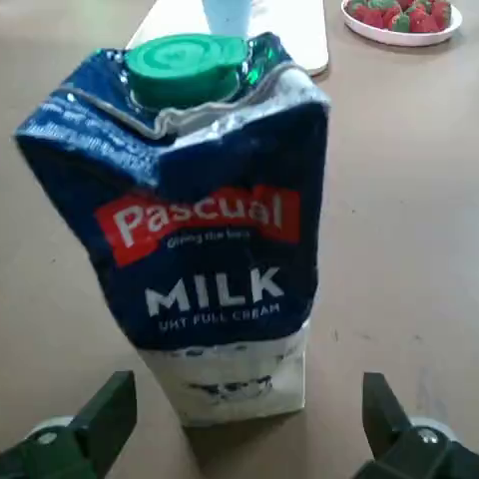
How far are the fingers' ends from the blue milk carton @ x=202, y=230 in inches? Number only.
2.9
